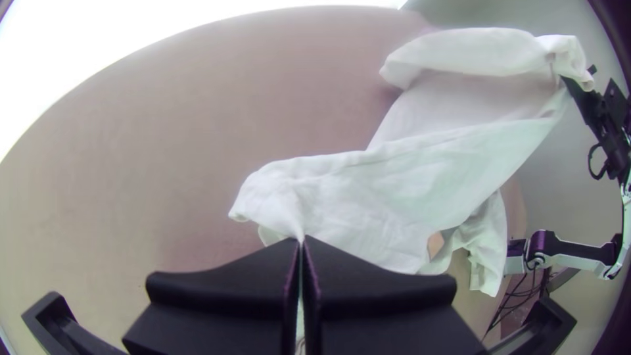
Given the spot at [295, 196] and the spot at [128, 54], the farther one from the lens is the spot at [128, 54].
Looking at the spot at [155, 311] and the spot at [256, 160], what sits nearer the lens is the spot at [155, 311].
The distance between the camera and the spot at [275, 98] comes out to 23 centimetres.
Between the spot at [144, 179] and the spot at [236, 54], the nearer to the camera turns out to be the spot at [144, 179].
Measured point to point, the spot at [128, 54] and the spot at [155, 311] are 30 centimetres apart.
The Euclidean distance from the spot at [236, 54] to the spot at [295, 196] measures 20 centimetres.
